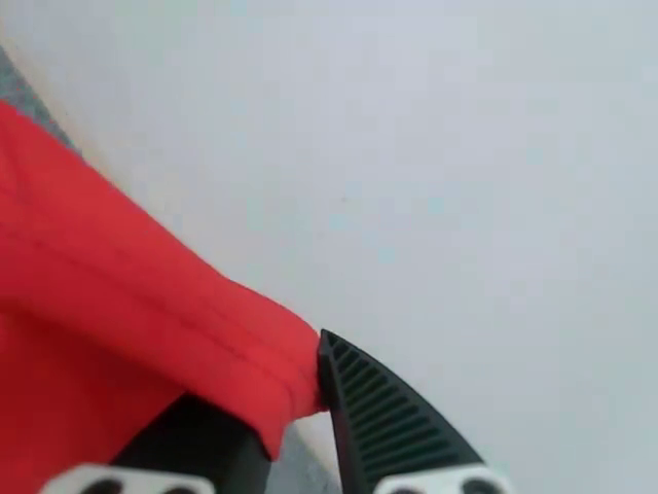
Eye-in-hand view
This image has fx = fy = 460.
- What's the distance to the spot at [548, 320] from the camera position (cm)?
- 30.5 centimeters from the camera.
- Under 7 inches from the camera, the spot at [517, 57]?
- No
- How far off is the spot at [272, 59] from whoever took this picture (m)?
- I'd estimate 0.267 meters.
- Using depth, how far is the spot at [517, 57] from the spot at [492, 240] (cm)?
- They're about 10.4 centimeters apart.
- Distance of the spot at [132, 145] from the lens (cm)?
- Around 31.2 centimeters.
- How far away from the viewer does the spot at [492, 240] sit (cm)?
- Looks like 28.5 centimeters.
